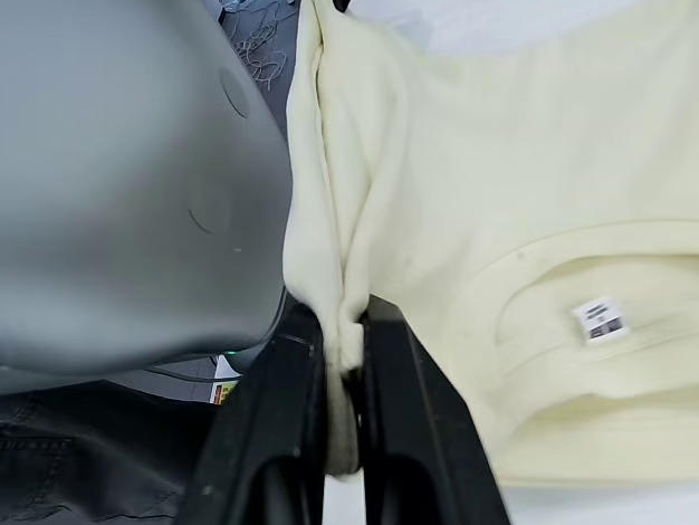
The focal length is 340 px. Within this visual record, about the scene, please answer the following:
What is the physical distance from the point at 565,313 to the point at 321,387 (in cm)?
12.5

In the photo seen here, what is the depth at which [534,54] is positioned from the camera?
0.214 metres

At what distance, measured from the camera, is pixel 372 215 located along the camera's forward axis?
0.103 meters

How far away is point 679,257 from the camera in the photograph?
14.2cm

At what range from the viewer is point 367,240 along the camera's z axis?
0.311ft

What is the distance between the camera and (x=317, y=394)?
59 millimetres

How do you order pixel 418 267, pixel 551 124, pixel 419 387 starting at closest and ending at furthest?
pixel 419 387, pixel 418 267, pixel 551 124

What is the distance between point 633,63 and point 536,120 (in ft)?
0.197

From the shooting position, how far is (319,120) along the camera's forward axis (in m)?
0.101

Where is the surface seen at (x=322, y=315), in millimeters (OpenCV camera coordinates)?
(-6, 11, 71)

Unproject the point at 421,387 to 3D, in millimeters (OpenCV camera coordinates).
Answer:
(13, 22, 60)

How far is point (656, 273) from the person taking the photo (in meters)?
0.142

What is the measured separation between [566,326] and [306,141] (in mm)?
126

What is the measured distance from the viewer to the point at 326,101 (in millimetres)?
114

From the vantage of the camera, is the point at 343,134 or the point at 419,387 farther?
the point at 343,134

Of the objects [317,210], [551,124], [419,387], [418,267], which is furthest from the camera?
[551,124]

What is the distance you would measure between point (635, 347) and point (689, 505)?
0.192 ft

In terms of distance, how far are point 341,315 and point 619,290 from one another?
134 mm

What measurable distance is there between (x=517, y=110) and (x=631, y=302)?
0.387 feet

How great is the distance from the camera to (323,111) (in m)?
0.112

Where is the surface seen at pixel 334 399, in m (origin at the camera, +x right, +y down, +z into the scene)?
(-0.003, 0.027, 0.066)

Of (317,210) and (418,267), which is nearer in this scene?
(317,210)

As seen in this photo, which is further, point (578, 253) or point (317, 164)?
point (578, 253)
